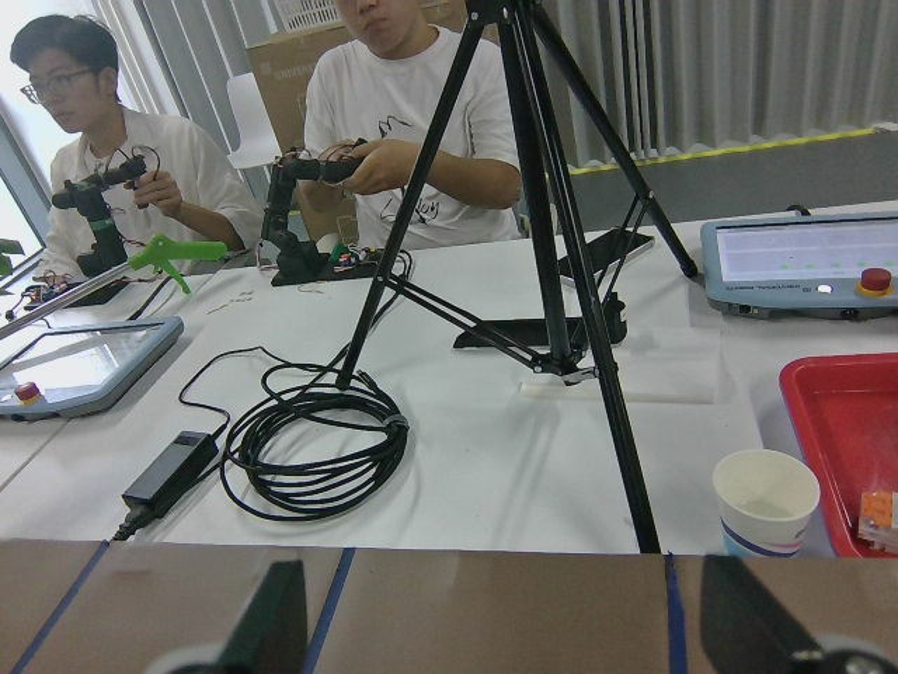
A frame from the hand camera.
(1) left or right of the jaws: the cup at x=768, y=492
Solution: Right for the cup at x=768, y=492.
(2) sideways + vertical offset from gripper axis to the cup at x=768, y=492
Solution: Move 218 mm to the right and 90 mm down.
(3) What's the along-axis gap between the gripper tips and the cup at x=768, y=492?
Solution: Roughly 308 mm.
